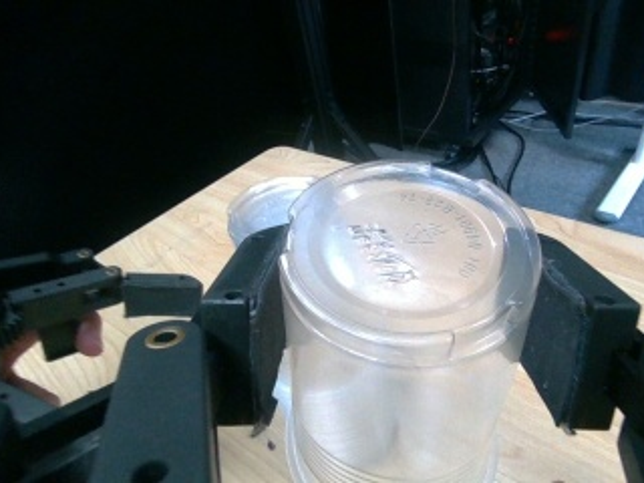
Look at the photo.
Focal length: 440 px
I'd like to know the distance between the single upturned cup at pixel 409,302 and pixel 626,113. 84.9 inches
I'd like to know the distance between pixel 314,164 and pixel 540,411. 17.0 inches
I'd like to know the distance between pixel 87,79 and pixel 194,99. 11.7 inches
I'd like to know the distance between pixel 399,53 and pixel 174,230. 50.0 inches
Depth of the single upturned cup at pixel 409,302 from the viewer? 2.9 inches
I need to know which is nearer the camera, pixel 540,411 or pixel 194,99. pixel 540,411
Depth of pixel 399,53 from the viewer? 60.4 inches
